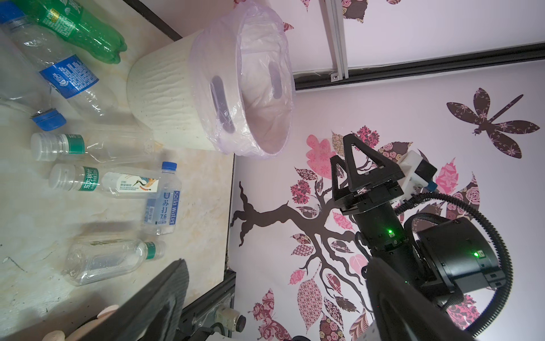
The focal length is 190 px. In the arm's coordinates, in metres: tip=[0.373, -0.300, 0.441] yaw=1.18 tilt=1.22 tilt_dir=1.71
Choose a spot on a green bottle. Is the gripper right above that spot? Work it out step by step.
Green bottle: pixel (63, 16)
Going straight down, the gripper lands: left of the picture
Error right in the picture ≈ 0.047 m
Error up in the picture ≈ 0.263 m
Picture right, in the arm's axes = (cos(yaw), sin(yaw)) = (cos(1.18), sin(1.18)) = (0.381, 0.925)
Picture up, in the arm's axes = (-sin(yaw), cos(yaw)) = (-0.925, 0.381)
Move = error right × picture right + error up × picture up = 0.047 × (0.381, 0.925) + 0.263 × (-0.925, 0.381) = (-0.225, 0.144) m
New position = tip + move = (0.373, -0.300) + (-0.225, 0.144) = (0.148, -0.156) m
Distance to move = √((-0.225)² + 0.144²) = 0.267 m
Lined up (within 0.02 m)? 0.267 ≥ 0.02, so no
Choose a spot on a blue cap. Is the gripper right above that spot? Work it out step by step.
Blue cap: pixel (50, 120)
Going straight down, the gripper lands: left of the picture
Error right in the picture ≈ 0.045 m
Error up in the picture ≈ 0.118 m
Picture right, in the arm's axes = (cos(yaw), sin(yaw)) = (cos(1.18), sin(1.18)) = (0.381, 0.925)
Picture up, in the arm's axes = (-sin(yaw), cos(yaw)) = (-0.925, 0.381)
Move = error right × picture right + error up × picture up = 0.045 × (0.381, 0.925) + 0.118 × (-0.925, 0.381) = (-0.092, 0.087) m
New position = tip + move = (0.373, -0.300) + (-0.092, 0.087) = (0.281, -0.213) m
Distance to move = √((-0.092)² + 0.087²) = 0.127 m
Lined up (within 0.02 m)? 0.127 ≥ 0.02, so no
